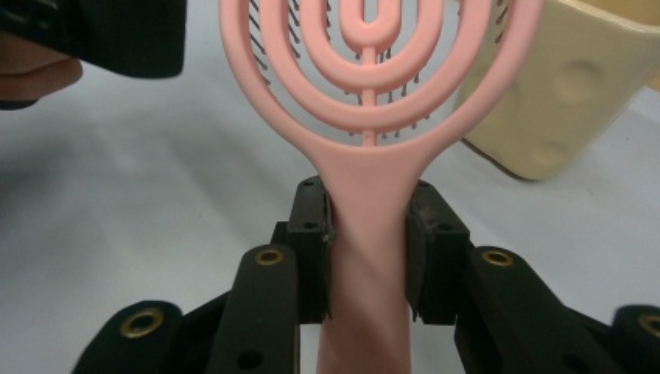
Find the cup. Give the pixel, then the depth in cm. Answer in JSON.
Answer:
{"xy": [576, 86], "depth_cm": 16.3}

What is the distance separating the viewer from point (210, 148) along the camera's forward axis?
0.813ft

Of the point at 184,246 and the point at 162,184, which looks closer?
the point at 184,246

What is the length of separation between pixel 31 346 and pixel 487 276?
0.222 m

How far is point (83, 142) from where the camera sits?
0.253 m

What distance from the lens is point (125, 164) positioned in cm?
24.1

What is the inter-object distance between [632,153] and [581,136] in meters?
0.099

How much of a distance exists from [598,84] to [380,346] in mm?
159

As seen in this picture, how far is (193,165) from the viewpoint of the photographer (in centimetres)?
23.9

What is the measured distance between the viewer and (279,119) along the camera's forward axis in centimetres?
8.7

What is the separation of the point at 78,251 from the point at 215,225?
0.082 meters

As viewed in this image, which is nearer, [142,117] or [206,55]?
[142,117]

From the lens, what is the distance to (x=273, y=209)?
21.8 cm

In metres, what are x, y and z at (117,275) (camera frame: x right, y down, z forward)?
(-0.122, 0.051, 0.194)

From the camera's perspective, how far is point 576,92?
0.164 metres

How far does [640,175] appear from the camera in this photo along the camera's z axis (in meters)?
0.229

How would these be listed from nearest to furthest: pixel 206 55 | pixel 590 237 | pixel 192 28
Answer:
pixel 590 237 < pixel 206 55 < pixel 192 28

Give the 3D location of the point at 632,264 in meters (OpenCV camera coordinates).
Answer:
(0.176, 0.044, 0.194)
